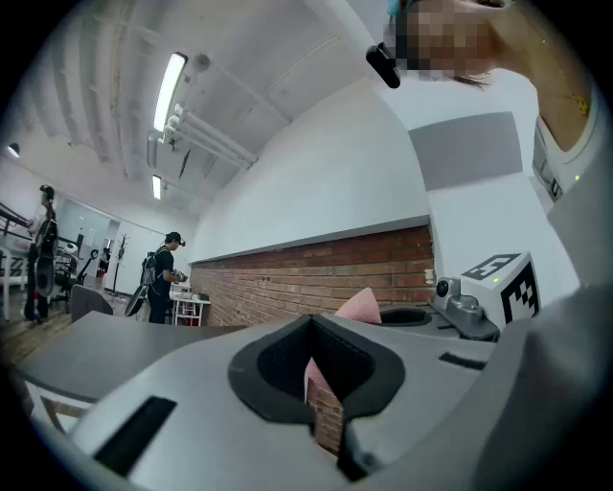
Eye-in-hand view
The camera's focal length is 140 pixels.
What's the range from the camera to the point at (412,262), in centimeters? ~55.2 centimeters.
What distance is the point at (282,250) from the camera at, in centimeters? ~113.7 centimeters.
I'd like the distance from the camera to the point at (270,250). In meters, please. ~1.236 meters.
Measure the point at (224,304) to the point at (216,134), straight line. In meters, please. ~2.189 meters.
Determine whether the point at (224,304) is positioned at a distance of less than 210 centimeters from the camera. Yes.
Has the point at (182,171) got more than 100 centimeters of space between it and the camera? Yes.
